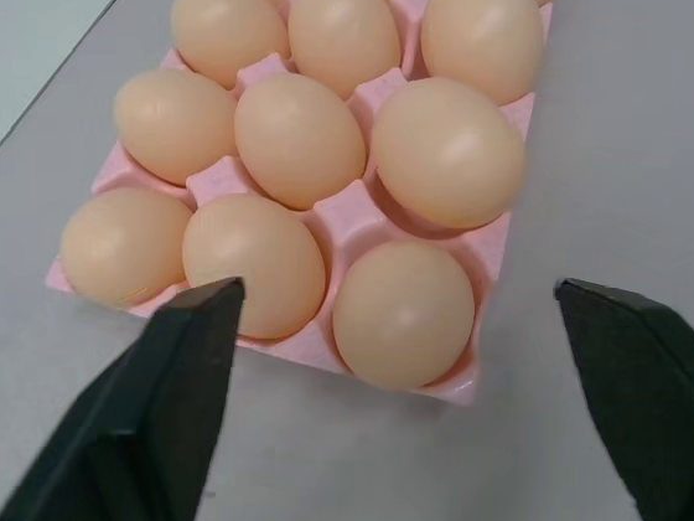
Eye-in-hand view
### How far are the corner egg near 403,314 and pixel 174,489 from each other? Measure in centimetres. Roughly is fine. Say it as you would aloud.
six centimetres

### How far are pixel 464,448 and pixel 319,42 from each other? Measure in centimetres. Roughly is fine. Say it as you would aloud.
thirteen centimetres

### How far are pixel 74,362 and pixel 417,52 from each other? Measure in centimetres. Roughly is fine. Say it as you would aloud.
fifteen centimetres

